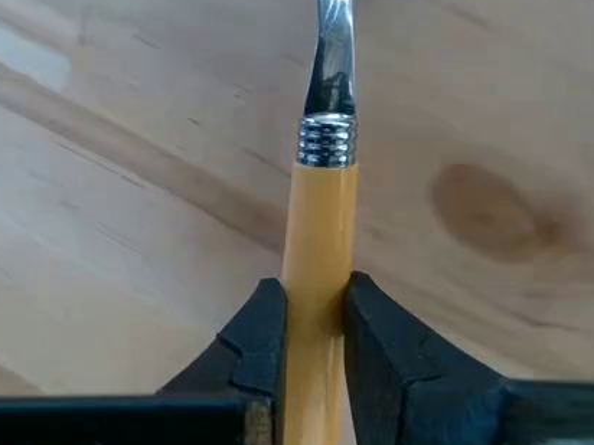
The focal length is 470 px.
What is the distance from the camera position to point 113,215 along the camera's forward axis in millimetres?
130

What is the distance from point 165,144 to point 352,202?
5.4cm

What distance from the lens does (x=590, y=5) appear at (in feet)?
0.322

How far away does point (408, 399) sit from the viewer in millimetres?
61

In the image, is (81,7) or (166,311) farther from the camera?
(166,311)

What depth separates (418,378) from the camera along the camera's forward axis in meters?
0.064

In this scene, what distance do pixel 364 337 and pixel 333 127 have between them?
0.135 ft

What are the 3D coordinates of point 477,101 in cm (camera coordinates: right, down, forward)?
(4.0, -2.7, 10.7)

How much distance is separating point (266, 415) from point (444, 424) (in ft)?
0.066

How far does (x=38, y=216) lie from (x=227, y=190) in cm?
6.1

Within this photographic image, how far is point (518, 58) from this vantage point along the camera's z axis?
0.103 metres

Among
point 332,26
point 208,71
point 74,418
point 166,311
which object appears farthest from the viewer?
point 166,311

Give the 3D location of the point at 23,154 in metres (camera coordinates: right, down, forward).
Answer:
(-0.079, -0.020, 0.129)

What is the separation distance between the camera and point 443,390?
61 mm

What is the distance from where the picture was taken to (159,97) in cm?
11.8

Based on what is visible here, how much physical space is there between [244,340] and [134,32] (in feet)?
0.276

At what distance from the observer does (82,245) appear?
13.5 cm

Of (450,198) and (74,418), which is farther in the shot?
(450,198)

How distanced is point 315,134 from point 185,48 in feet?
0.144

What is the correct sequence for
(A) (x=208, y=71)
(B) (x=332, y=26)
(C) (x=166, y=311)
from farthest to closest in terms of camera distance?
(C) (x=166, y=311), (A) (x=208, y=71), (B) (x=332, y=26)

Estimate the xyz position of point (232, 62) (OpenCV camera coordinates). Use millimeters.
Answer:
(-16, -39, 112)

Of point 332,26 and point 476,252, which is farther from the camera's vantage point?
point 476,252

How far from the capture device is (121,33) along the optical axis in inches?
4.50
